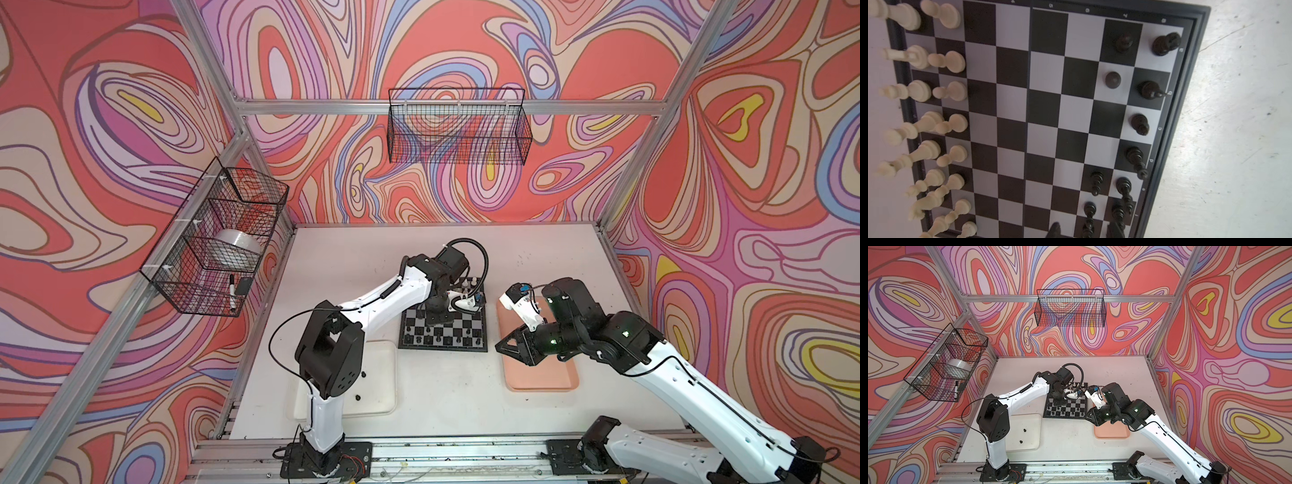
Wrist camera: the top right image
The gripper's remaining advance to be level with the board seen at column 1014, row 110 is 8.7 cm.
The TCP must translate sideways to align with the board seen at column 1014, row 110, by 5.8 cm to the left.
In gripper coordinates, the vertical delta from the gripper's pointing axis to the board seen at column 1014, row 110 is 3.6 cm up.
